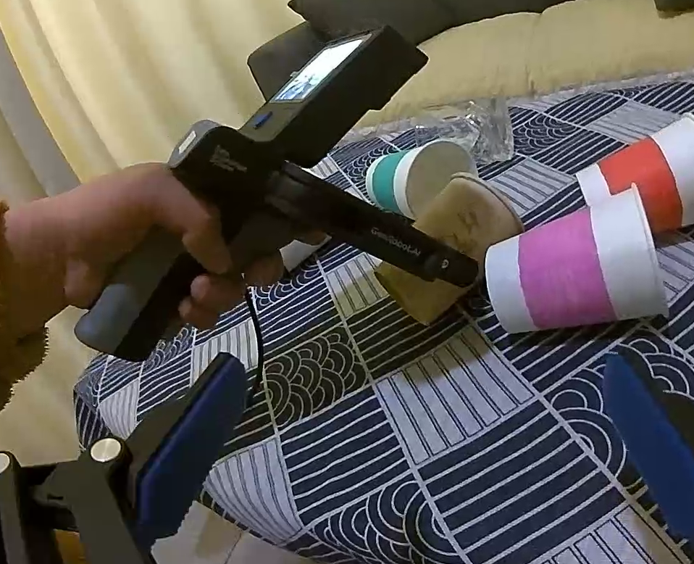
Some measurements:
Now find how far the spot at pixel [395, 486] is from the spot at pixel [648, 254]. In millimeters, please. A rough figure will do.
170 mm
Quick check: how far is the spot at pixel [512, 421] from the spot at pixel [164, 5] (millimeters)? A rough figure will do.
1305 mm
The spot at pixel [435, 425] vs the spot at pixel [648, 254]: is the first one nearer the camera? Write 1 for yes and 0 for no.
0
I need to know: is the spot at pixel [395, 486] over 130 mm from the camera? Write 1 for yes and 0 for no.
1
